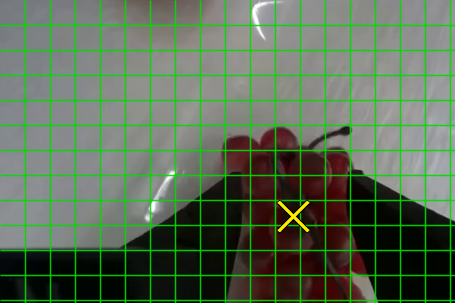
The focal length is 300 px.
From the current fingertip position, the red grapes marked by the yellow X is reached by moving 0 centimetres left, 1 centimetre down and 0 centimetres back.
